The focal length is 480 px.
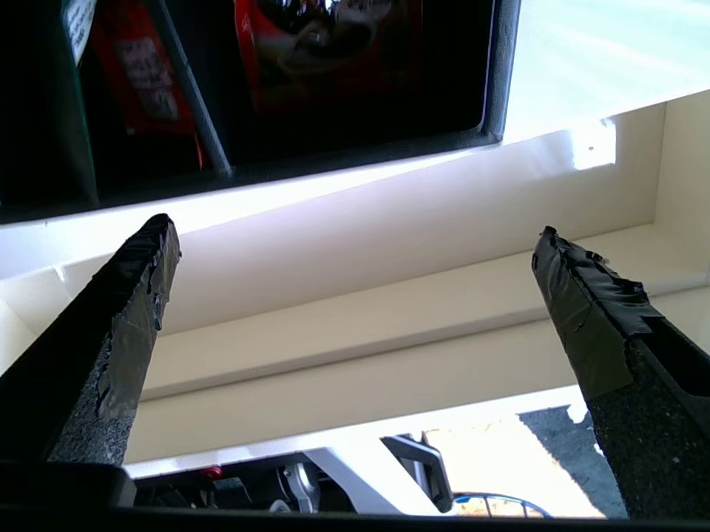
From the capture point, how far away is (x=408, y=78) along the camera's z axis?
15.9 centimetres

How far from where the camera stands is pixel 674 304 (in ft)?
1.052

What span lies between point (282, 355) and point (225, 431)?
2.65 inches

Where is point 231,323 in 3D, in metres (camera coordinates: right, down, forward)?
(-0.106, 0.049, 0.397)

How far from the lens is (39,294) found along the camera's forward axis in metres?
0.382

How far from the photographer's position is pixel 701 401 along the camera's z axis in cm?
7.9

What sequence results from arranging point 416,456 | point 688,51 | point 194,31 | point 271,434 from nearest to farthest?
1. point 194,31
2. point 688,51
3. point 271,434
4. point 416,456

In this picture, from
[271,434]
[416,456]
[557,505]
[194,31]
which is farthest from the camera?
[557,505]

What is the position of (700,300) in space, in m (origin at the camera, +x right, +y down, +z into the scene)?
(0.218, 0.022, 0.317)

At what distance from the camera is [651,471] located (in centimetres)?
8.7

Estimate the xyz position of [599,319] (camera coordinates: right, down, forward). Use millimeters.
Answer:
(51, 11, 103)

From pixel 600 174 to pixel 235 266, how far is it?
0.271 metres

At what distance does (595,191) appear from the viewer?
0.348 metres

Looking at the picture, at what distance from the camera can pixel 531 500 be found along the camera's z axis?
1.055 meters

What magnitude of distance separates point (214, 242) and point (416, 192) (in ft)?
0.505

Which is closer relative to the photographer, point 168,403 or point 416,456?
point 168,403

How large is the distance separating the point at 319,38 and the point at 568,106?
10.7 cm

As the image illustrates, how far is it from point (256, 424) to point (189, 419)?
0.185 feet

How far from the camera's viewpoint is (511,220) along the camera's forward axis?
0.359 metres

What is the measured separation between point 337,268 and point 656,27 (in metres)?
0.247

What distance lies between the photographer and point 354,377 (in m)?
0.337

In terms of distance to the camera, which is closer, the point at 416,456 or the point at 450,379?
the point at 450,379
